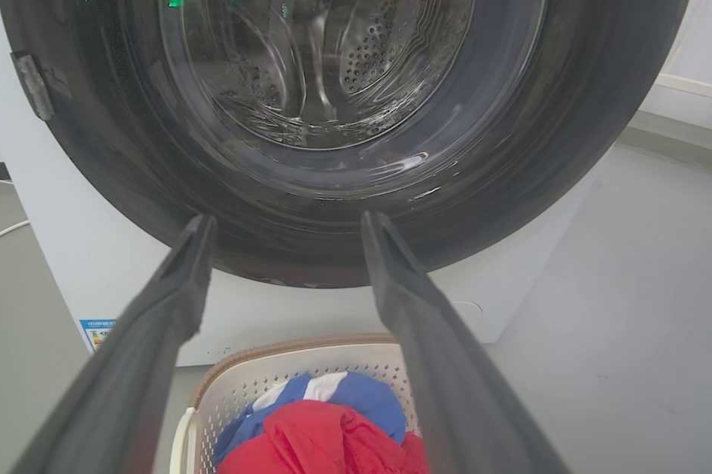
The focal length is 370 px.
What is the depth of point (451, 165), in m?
0.359
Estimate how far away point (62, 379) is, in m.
0.535
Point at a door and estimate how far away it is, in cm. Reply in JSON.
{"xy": [92, 135], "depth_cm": 28.3}
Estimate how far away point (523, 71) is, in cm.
31.4
